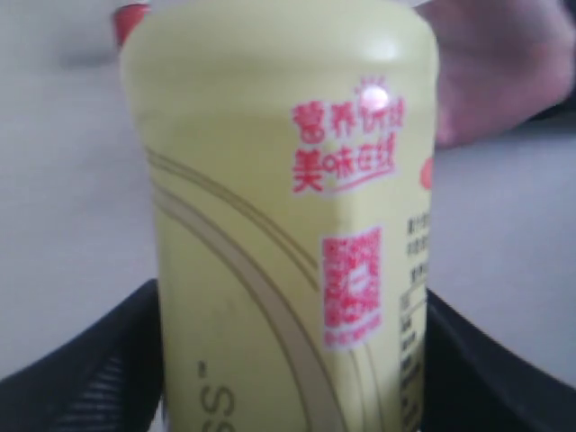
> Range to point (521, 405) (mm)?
61 mm
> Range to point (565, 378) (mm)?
345 mm
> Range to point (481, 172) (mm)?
345 mm
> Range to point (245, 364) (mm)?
71 mm
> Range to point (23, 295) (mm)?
286 mm
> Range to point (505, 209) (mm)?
346 mm
